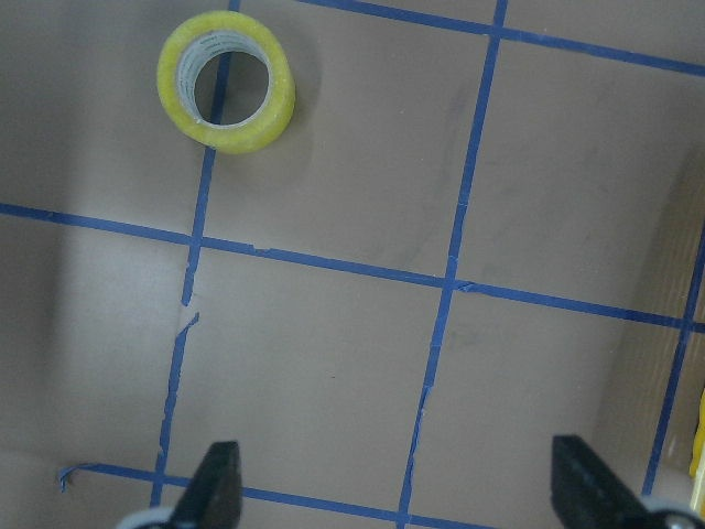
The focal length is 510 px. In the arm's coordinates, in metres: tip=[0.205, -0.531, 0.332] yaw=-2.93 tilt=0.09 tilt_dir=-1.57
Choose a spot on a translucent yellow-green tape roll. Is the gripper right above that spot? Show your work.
Translucent yellow-green tape roll: pixel (206, 35)
Spot straight below the gripper: (364, 321)
Offset right in the image ≈ -0.127 m
Offset up in the image ≈ 0.248 m
Image right, in the arm's axes = (cos(yaw), sin(yaw)) = (cos(-2.93), sin(-2.93)) = (-0.978, -0.210)
Image up, in the arm's axes = (-sin(yaw), cos(yaw)) = (0.210, -0.978)
Move = offset right × image right + offset up × image up = -0.127 × (-0.978, -0.210) + 0.248 × (0.210, -0.978) = (0.176, -0.216) m
New position = tip + move = (0.205, -0.531) + (0.176, -0.216) = (0.381, -0.747) m
Length of the move = √(0.176² + (-0.216)²) = 0.279 m
Lined up (within 0.02 m)? 0.279 ≥ 0.02, so no
